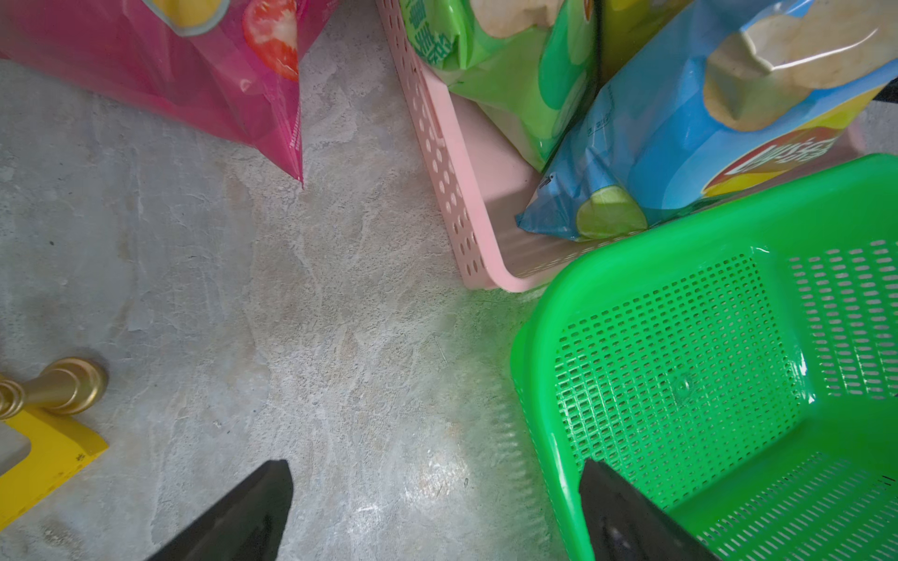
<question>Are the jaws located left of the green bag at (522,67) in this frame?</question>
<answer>yes</answer>
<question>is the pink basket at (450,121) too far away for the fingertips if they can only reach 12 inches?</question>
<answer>no</answer>
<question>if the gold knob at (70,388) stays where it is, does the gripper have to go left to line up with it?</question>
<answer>yes</answer>
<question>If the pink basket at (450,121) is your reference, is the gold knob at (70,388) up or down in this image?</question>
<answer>down</answer>
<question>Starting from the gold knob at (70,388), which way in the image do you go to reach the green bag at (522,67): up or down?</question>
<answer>up</answer>
